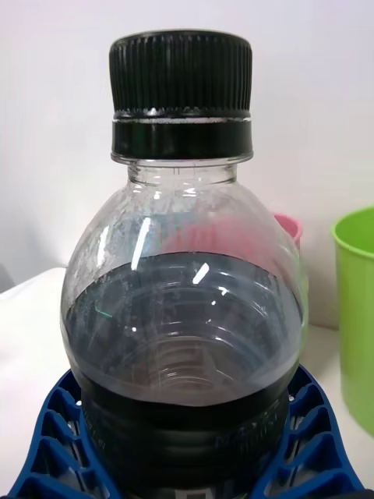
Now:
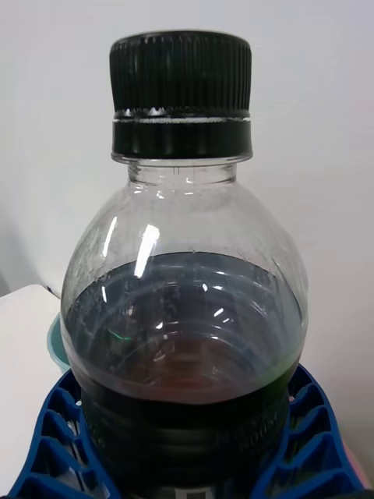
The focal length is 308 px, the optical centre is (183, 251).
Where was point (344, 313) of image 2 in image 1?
[284, 176]
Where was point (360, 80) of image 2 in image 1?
[265, 47]
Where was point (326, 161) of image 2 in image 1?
[258, 91]
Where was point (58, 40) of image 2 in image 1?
[87, 57]
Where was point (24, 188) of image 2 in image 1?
[49, 178]
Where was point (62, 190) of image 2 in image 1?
[87, 167]
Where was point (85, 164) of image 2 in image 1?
[108, 139]
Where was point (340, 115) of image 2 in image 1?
[260, 65]
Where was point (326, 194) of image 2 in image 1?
[261, 108]
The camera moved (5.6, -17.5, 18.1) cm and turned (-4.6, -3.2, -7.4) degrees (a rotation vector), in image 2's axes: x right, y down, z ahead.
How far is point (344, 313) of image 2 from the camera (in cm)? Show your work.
In image 1: (284, 176)
Lens distortion: small
Without the rotation = (284, 176) rotated by (4.6, 3.2, 7.4) degrees = (317, 163)
Disparity in y = 163 - 313 = -150 px
Pixels from centre = 163 - 251 = -88 px
Depth = (focal length × move down - pixels from centre × move ahead) / disparity = (308 × (-17.5) - (-88) × 18.1) / (-150) = (-5390 - (-1592.8)) / (-150) = -3797.2 / (-150) = 25.3 cm
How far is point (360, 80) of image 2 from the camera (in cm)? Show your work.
In image 1: (265, 47)
Lens distortion: too large to triangulate
Estimated depth ≈ 18.1 cm
